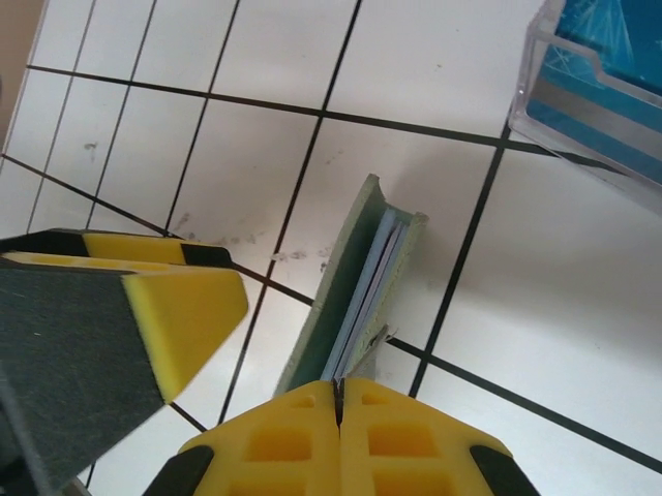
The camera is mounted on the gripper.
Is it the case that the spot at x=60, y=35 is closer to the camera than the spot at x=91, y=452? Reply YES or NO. NO.
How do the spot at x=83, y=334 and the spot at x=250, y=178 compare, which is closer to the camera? The spot at x=83, y=334.
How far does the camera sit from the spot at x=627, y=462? 0.143 m.
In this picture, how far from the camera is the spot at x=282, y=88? 0.247 m.
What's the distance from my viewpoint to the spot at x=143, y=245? 0.170 m.
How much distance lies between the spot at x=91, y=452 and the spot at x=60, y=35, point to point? 0.462 m.
